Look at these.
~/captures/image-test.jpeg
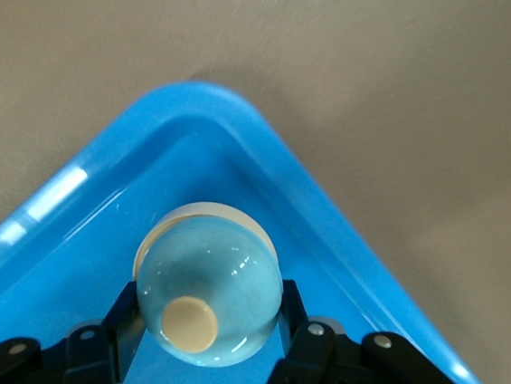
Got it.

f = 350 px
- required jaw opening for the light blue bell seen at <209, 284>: 0.06 m
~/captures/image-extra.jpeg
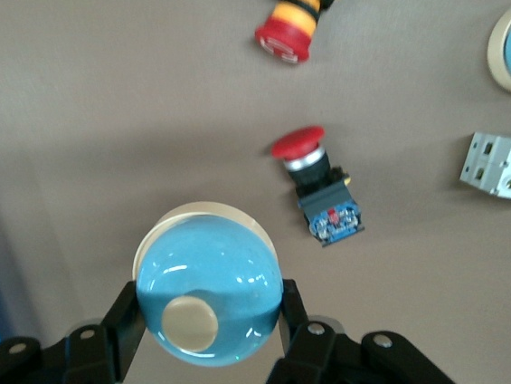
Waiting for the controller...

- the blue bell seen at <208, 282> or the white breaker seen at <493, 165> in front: the blue bell
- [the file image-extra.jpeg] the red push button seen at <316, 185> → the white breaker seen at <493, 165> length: 0.11 m
